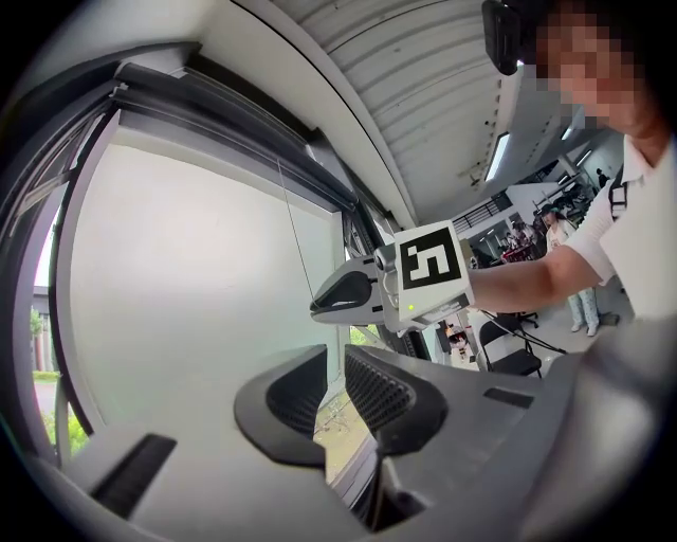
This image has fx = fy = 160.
How far is it from point (x=233, y=291) over to the blind at (x=191, y=266), in cm?
Answer:
About 10.8 cm
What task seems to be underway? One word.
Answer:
Pulling
If I'm looking through this camera, how far away is point (x=302, y=285), in cm?
Answer:
About 52.8 cm
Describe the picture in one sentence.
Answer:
A person in a white shirt uses a hand-held gripper to hold a thin cord beside a pale window blind, with other people and chairs in the room behind.
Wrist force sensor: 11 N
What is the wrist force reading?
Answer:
11 N
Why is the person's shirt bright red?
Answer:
It isn't red; it's white.
